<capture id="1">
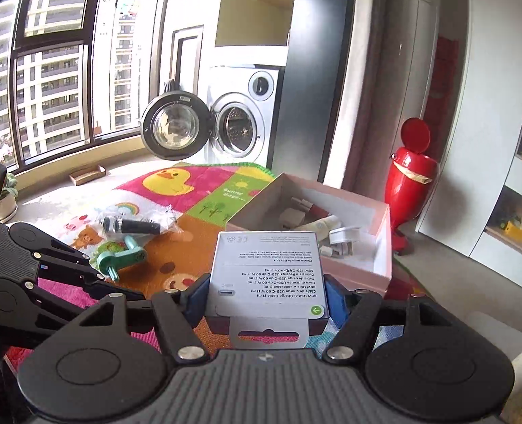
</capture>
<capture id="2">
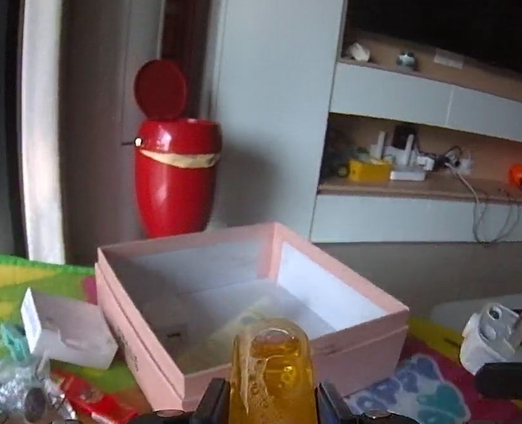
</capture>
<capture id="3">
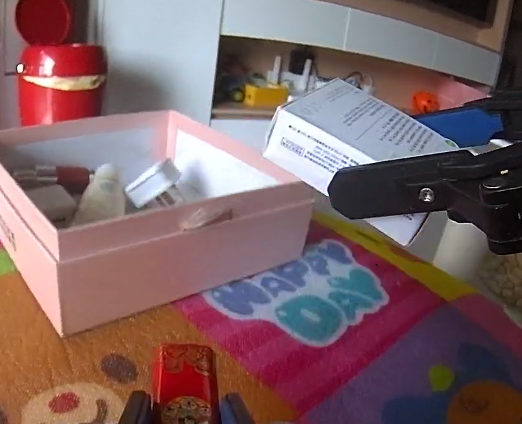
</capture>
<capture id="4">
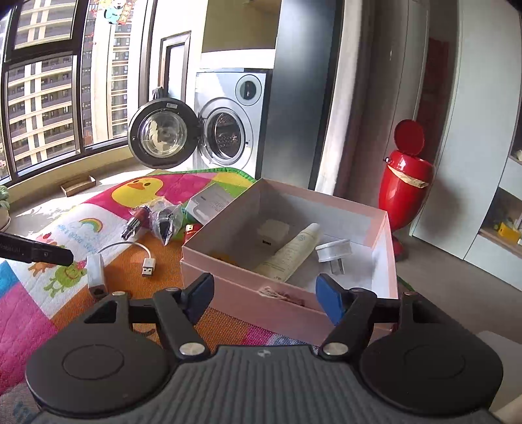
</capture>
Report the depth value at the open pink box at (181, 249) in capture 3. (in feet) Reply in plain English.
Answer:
I'd estimate 1.0 feet.
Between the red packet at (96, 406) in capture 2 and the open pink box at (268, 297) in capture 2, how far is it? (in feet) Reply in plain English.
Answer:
I get 0.7 feet.
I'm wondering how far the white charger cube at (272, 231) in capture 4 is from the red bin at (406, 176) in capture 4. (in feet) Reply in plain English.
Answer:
Roughly 3.0 feet in a straight line.
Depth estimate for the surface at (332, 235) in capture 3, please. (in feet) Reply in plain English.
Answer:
Around 1.5 feet.
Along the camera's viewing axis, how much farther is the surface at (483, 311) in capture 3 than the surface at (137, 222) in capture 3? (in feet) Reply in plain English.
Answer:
Depth difference is 0.4 feet.
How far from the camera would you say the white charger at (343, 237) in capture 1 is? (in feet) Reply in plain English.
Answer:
Estimated at 1.2 feet.
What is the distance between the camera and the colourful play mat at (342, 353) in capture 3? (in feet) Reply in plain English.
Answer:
Depth: 1.0 feet.
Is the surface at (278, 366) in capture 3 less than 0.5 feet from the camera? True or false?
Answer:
False
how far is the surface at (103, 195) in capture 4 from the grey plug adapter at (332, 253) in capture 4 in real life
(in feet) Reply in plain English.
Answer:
Estimated: 1.4 feet.
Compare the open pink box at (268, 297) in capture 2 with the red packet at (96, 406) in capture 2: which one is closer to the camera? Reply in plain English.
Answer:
It looks like the red packet is nearer.
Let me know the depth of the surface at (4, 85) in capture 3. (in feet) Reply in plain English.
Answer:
4.2 feet.
